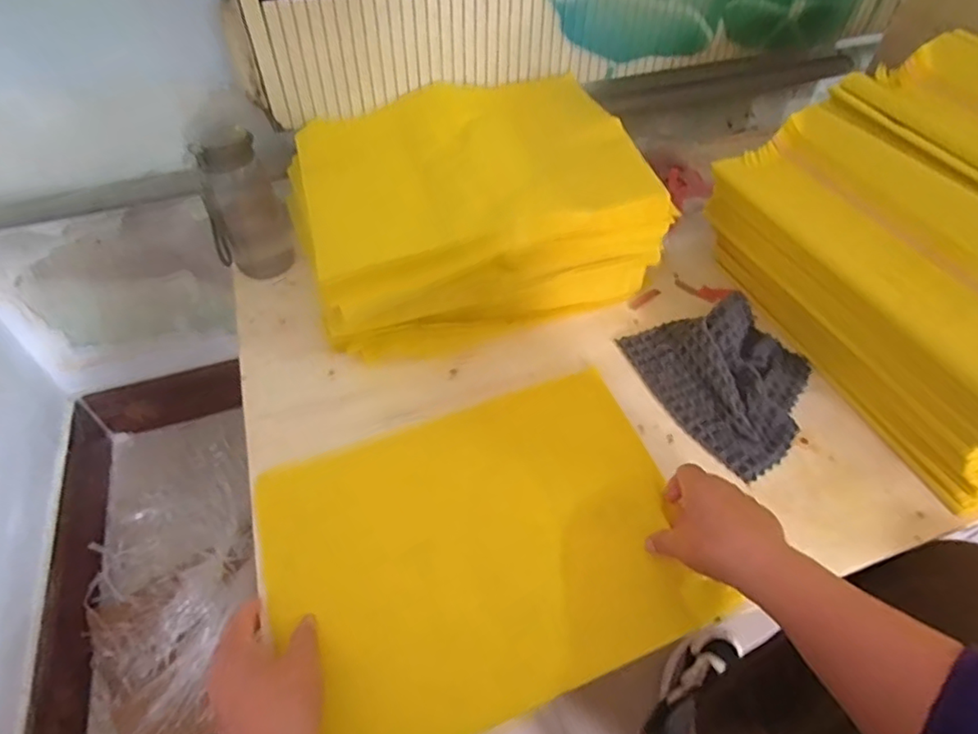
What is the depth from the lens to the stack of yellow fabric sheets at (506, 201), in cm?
67.4
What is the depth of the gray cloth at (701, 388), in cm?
59.3
